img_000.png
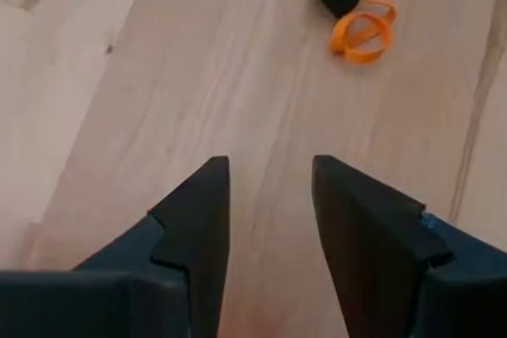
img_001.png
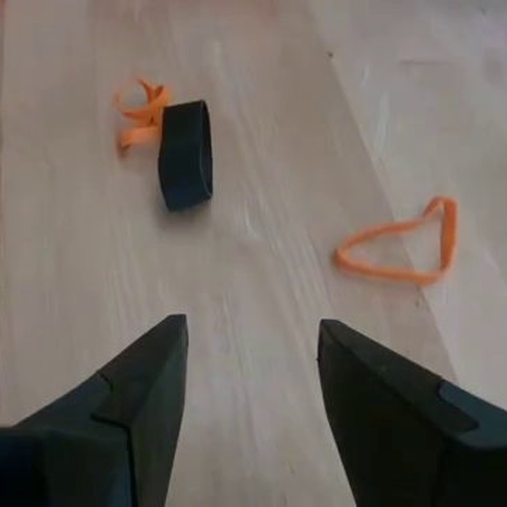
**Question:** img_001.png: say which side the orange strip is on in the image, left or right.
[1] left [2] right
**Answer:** [2]

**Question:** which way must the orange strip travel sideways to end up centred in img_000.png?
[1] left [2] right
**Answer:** [1]

